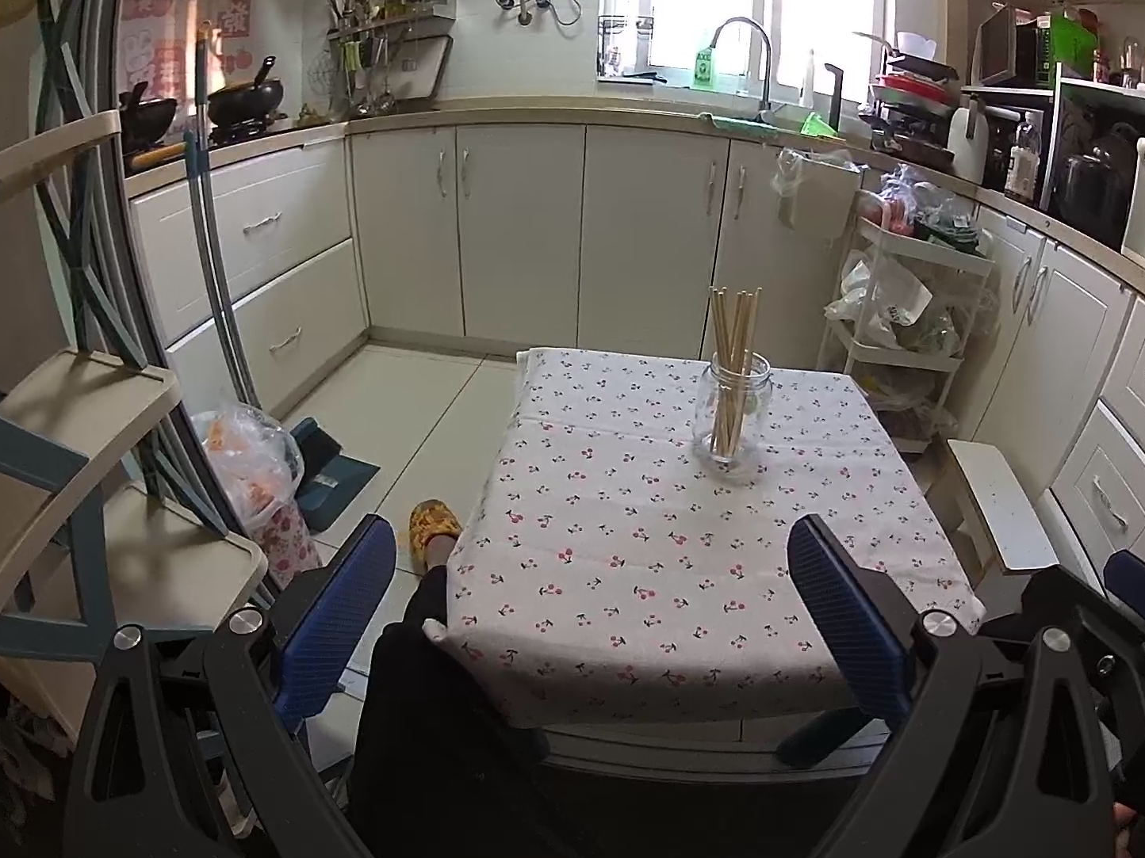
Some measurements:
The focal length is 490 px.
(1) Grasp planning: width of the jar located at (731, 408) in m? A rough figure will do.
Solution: 0.09 m
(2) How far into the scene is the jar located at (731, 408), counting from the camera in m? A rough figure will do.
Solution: 0.52 m
